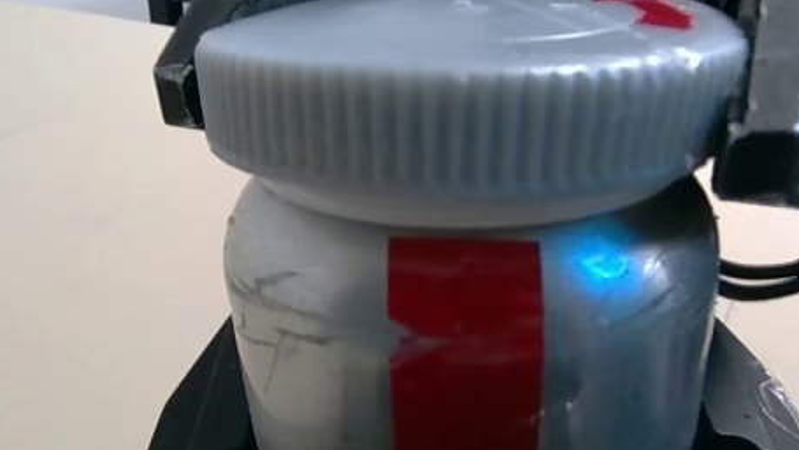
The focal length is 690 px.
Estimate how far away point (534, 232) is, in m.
0.06
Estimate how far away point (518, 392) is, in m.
0.06
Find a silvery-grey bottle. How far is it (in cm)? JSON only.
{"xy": [455, 338], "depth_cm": 6.2}
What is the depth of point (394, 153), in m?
0.06
